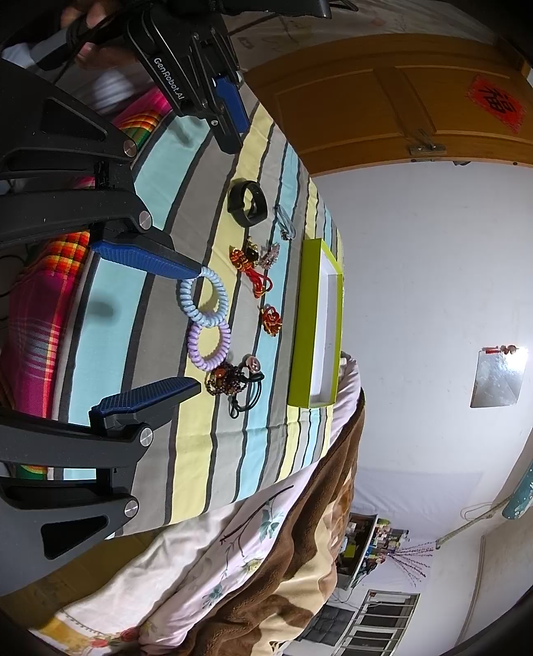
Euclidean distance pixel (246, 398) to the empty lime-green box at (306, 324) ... 15.5 cm.
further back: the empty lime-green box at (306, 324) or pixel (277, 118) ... Pixel (277, 118).
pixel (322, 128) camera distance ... 94.2 cm.
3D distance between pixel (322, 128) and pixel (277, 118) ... 29.7 cm.
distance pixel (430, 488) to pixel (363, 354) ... 135.9 cm.
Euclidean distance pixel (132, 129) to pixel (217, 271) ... 16.2 cm.
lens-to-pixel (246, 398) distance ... 28.0 cm.
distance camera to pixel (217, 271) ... 23.9 cm.
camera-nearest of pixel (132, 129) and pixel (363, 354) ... Pixel (132, 129).
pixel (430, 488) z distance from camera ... 136.5 cm.
